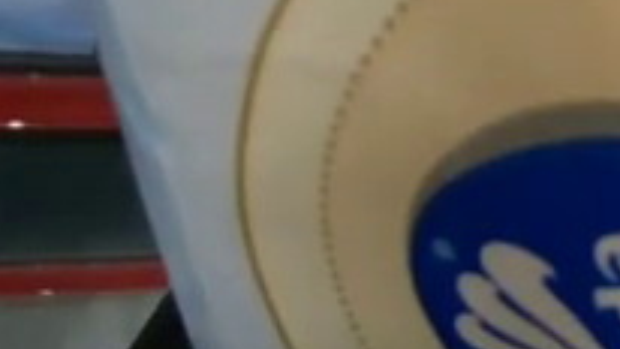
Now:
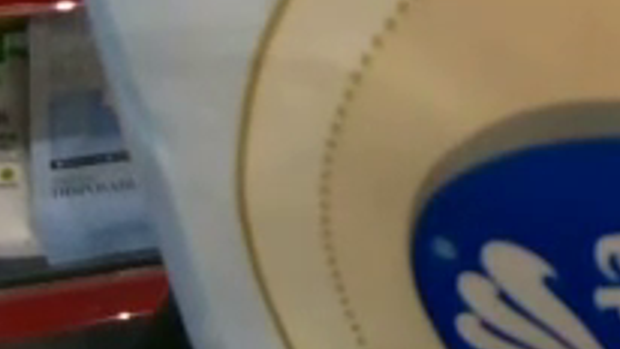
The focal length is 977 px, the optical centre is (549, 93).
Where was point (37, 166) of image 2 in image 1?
out of view
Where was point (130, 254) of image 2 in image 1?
out of view
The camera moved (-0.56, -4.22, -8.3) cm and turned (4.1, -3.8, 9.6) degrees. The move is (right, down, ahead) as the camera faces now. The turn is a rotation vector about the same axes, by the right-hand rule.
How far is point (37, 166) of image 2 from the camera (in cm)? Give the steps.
In image 1: out of view, so can't triangulate
Depth by eye ≈ 67.1 cm
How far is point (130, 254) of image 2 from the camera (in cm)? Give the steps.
In image 1: out of view, so can't triangulate
Depth by eye ≈ 68.9 cm
